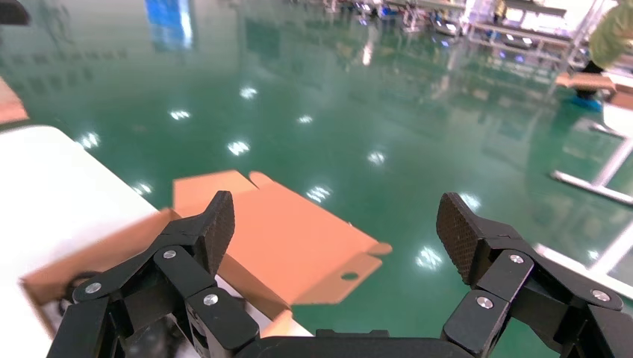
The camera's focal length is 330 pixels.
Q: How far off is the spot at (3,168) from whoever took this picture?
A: Roughly 0.582 m.
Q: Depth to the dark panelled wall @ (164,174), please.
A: No dark panelled wall visible.
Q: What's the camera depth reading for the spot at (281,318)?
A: Roughly 0.348 m.
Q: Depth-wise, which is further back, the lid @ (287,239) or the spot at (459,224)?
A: The lid @ (287,239).
